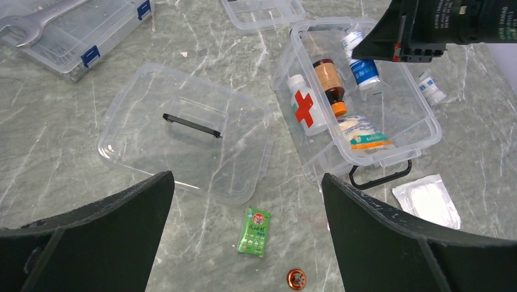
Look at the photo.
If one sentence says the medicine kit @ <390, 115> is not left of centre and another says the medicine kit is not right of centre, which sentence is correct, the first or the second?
The first
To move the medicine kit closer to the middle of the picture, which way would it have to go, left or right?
Left
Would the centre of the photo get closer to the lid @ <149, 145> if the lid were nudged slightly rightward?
Yes
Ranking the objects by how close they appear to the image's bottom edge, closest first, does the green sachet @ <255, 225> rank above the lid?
Yes
